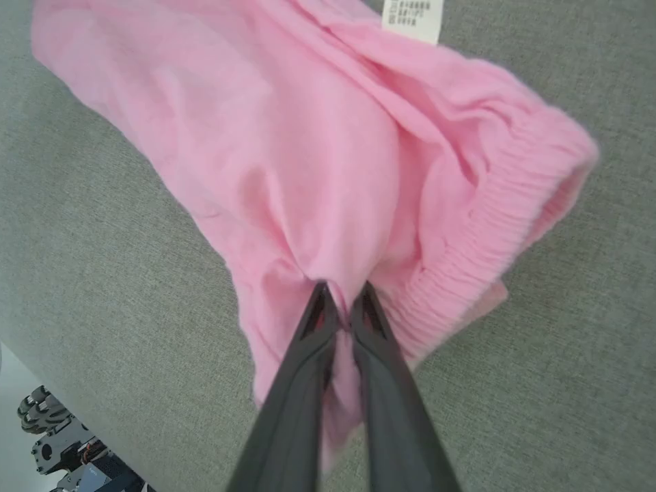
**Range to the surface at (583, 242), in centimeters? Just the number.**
14.0

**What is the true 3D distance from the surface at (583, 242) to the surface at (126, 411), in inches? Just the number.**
11.3

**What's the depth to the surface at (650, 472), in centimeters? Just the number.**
12.4

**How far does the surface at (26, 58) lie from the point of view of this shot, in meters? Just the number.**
0.298

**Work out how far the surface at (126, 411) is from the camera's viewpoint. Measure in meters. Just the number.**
0.228

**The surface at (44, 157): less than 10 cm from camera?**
No.

